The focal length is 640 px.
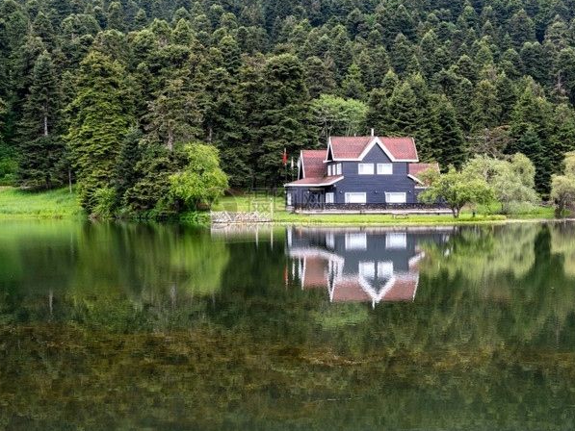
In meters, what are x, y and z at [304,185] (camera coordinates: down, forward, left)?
(-2.85, 59.98, -1.61)

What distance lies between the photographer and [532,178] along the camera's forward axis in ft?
199

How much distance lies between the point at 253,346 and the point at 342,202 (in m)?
46.3

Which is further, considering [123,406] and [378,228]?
[378,228]

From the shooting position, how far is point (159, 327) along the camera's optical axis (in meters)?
15.1

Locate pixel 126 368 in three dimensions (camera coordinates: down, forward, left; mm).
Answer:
(2876, 11871, 3012)

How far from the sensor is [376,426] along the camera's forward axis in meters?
9.58

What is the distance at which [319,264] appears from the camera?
26446 millimetres

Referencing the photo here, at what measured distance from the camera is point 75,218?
191 feet

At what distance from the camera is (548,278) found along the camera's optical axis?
22797 mm

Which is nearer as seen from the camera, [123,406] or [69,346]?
[123,406]

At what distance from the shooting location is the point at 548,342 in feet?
46.2

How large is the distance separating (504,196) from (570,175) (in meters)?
10.5

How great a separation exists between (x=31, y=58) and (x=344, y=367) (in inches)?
2822

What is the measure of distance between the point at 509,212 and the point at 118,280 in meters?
44.1

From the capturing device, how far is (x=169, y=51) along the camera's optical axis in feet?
231

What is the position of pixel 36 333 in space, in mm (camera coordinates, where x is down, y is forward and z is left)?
(2728, 14556, 5809)

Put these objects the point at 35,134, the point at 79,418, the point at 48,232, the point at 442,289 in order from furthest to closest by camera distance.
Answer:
the point at 35,134
the point at 48,232
the point at 442,289
the point at 79,418

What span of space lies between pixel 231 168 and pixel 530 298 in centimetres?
4817

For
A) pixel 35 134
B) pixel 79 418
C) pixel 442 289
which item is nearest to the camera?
pixel 79 418

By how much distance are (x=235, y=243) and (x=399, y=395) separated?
24628mm

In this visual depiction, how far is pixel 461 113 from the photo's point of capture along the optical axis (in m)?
79.8

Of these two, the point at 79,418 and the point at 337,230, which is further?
the point at 337,230
